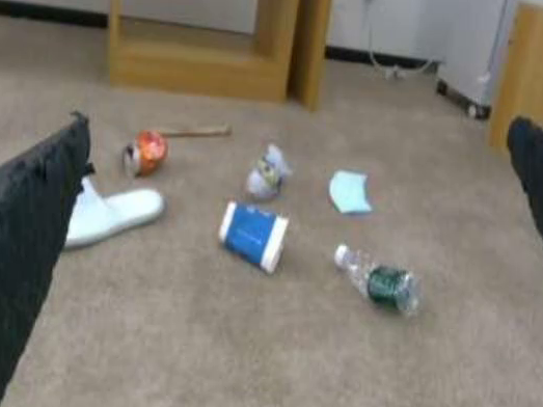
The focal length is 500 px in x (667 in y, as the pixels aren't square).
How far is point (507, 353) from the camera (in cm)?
85.7
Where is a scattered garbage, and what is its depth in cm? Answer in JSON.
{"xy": [253, 234], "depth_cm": 91.7}
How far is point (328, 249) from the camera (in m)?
1.017
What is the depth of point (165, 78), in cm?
156.6
